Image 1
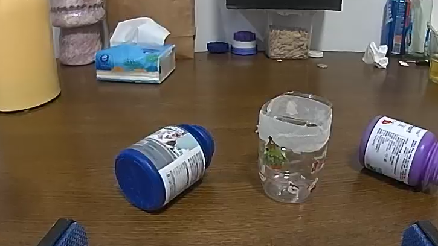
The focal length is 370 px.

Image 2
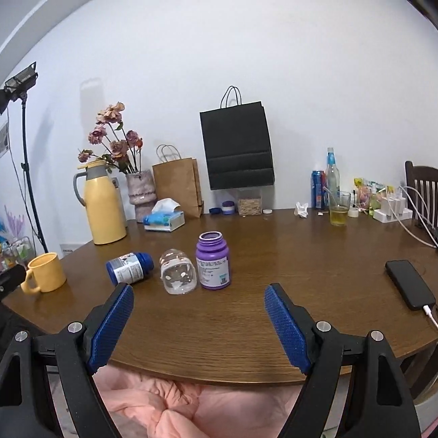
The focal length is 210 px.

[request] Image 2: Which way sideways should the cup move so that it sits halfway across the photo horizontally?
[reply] Right
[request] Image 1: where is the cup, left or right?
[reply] Right
